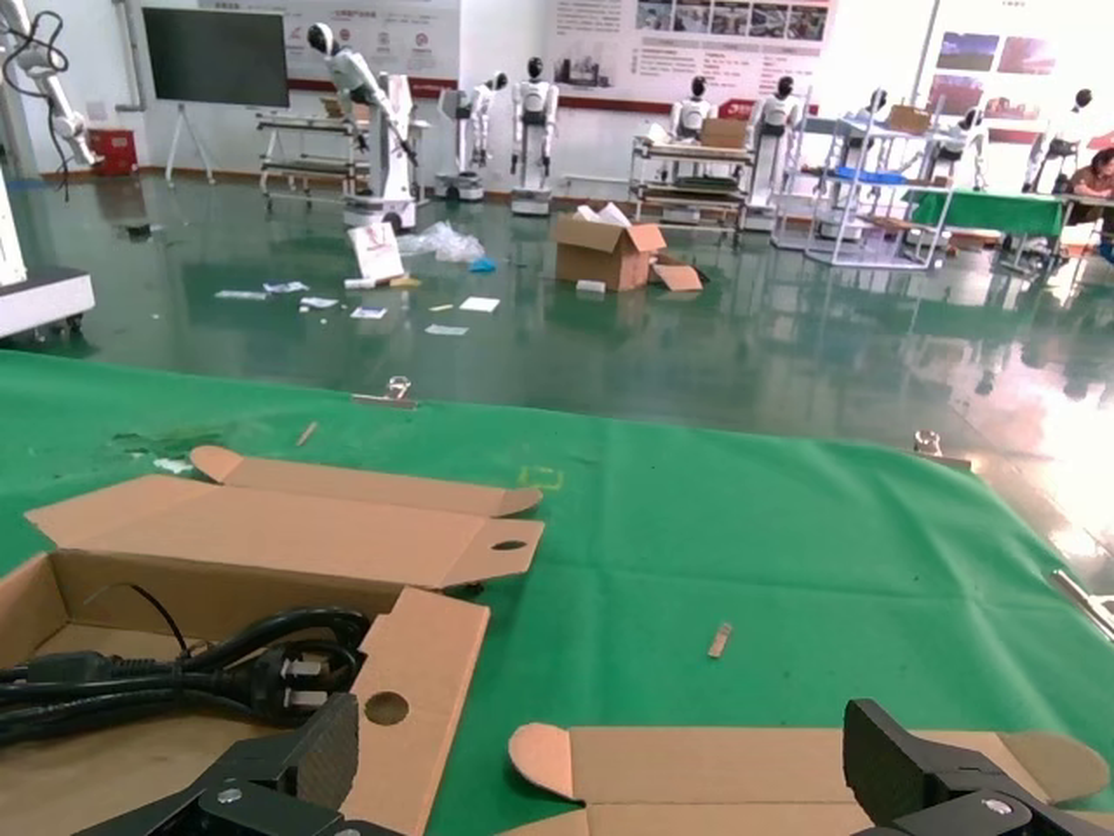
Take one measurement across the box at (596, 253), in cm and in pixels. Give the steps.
Physical size ~ 55.5 cm
Opposite edges: (557, 249), (647, 259)
Size in the image = sqrt((647 - 557)**2 + (259 - 249)**2) = 91 px
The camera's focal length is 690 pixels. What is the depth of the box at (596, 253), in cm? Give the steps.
Distance from the camera = focal length * physical size / size in the image = 690 * 55.5 / 91 = 420.8 cm
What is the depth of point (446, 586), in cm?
38.9
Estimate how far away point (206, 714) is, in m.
0.361
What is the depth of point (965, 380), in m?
3.221
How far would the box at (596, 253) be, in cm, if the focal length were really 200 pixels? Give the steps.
Distance from the camera = focal length * physical size / size in the image = 200 * 55.5 / 91 = 122.0 cm
